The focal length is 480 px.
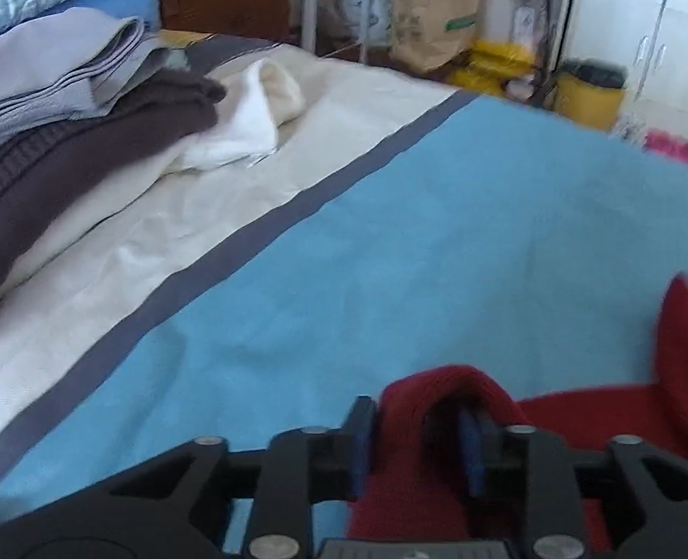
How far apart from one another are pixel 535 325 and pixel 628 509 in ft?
0.803

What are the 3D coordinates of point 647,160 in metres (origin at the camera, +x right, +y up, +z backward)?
(0.349, 0.146, -0.483)

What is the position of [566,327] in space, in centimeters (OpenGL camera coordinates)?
(14.4, -3.1, -29.5)

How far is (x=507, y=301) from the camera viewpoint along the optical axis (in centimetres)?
31.2

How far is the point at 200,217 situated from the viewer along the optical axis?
37.8cm

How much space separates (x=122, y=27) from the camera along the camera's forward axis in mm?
324

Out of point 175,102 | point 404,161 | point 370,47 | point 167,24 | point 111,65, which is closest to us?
point 111,65

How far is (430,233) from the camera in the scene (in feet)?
1.199

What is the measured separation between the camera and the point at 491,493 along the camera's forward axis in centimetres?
9.4

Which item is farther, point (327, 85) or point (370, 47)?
point (370, 47)

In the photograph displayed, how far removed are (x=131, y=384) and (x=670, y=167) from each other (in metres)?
0.585

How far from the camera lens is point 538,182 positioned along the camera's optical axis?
42.9 cm

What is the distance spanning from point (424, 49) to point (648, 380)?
1407mm

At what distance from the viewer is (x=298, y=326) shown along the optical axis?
29.7 centimetres

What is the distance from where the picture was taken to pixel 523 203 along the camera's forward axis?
1.315ft

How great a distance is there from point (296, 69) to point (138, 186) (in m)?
0.349

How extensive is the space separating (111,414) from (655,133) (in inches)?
75.59

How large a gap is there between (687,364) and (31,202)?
0.402 m

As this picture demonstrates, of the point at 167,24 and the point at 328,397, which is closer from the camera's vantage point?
the point at 328,397

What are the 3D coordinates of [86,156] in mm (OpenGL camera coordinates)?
(-185, 87, -306)

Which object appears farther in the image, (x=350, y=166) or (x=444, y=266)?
(x=350, y=166)

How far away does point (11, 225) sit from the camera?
265 mm

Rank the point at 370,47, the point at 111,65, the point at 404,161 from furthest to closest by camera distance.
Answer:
1. the point at 370,47
2. the point at 404,161
3. the point at 111,65
